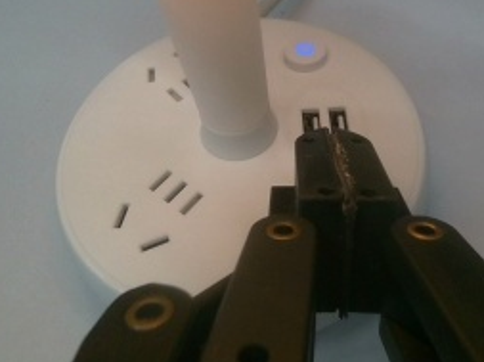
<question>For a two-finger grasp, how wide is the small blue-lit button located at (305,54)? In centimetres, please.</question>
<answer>1.5 cm or so.</answer>
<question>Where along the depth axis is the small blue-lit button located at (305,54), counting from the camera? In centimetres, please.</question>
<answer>The depth is 14.9 cm.</answer>
